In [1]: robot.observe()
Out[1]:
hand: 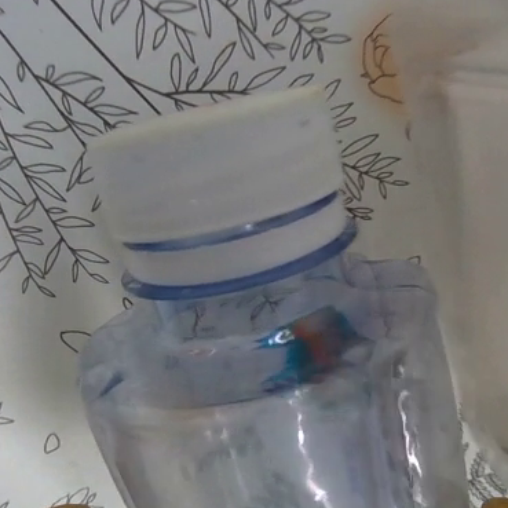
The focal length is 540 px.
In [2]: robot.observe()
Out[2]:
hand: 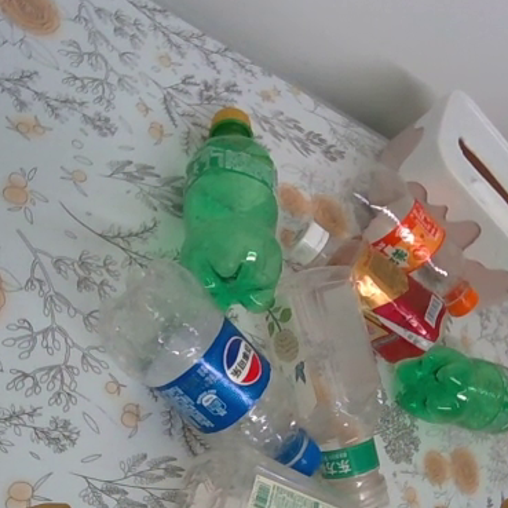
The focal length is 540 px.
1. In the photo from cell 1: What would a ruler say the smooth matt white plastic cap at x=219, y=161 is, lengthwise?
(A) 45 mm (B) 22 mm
(A)
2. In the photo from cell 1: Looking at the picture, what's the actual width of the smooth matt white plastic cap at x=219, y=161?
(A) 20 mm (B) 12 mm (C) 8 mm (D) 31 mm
(D)
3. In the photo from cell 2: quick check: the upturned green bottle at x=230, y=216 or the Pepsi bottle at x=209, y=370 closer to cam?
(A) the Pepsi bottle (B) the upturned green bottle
(A)
